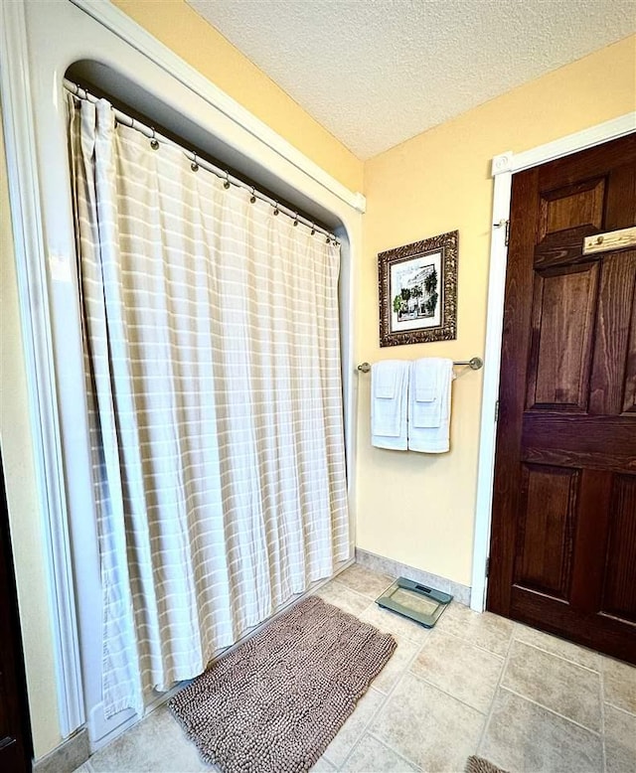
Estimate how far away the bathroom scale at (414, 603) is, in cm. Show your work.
Opposite edges: (386, 589), (441, 614)
Actual span: about 31.5 cm
Span in pixels = sqrt((441 - 386)^2 + (614 - 589)^2) = 60 px
Focal length: about 310 px
Depth = focal length * actual span / span in pixels = 310 * 31.5 / 60 = 162.8 cm
